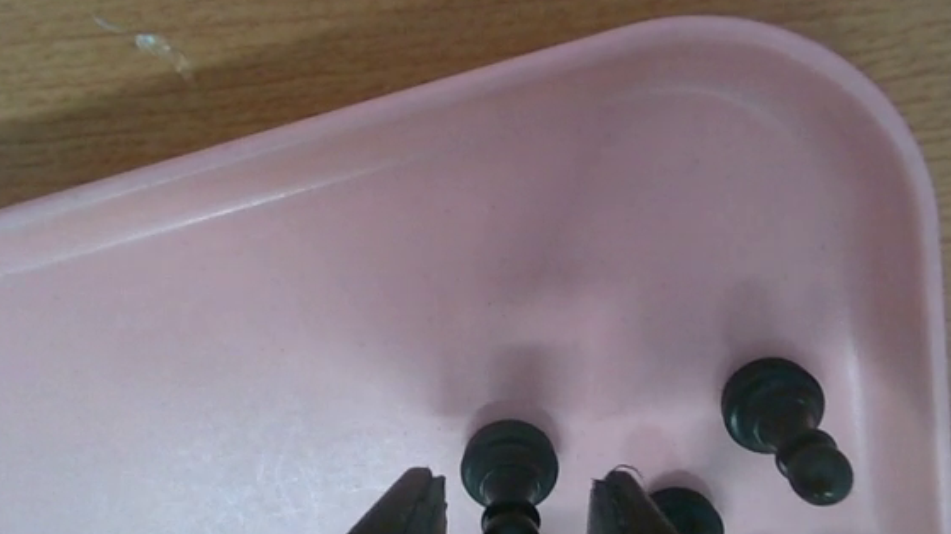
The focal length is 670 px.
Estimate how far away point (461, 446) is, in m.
0.111
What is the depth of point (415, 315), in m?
0.103
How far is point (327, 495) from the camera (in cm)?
11.4
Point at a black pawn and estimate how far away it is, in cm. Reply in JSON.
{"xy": [774, 402], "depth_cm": 10.0}
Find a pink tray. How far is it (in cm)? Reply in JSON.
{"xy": [230, 334], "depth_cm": 10.3}
